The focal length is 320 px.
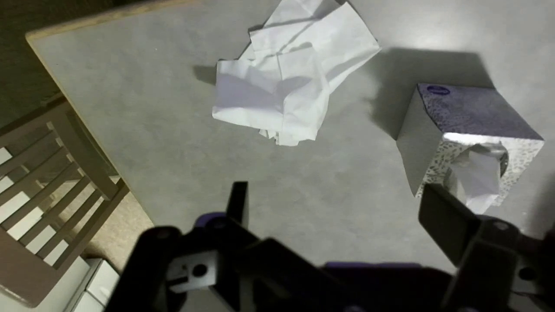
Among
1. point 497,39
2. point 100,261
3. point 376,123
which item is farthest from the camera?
point 100,261

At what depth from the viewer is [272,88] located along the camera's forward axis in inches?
18.60

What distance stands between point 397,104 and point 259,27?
24.2 centimetres

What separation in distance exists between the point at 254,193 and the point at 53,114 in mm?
636

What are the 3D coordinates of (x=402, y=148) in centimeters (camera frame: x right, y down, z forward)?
(19.7, -1.4, 50.5)

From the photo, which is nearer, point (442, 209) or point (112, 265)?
point (442, 209)

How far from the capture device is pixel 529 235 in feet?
2.117

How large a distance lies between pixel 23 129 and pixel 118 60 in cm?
49.1

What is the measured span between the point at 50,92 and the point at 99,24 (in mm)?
1342

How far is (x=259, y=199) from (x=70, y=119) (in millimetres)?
683

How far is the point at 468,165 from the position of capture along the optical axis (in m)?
0.368

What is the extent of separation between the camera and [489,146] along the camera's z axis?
14.73 inches

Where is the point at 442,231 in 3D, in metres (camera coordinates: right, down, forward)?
(0.072, 0.032, 0.140)

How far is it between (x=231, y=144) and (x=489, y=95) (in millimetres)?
412

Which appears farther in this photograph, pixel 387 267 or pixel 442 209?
pixel 442 209

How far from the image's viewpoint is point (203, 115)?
0.553 metres

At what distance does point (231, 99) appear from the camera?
0.462 metres

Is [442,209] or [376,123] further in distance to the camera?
[376,123]

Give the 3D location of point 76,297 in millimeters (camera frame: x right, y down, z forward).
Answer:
(-1389, 964, 2196)

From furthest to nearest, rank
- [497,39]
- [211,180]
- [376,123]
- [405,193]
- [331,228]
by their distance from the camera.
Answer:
[331,228], [211,180], [405,193], [376,123], [497,39]

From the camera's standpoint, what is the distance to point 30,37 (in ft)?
1.652

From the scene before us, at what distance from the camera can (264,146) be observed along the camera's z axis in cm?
58.3

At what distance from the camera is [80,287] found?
7.387 feet
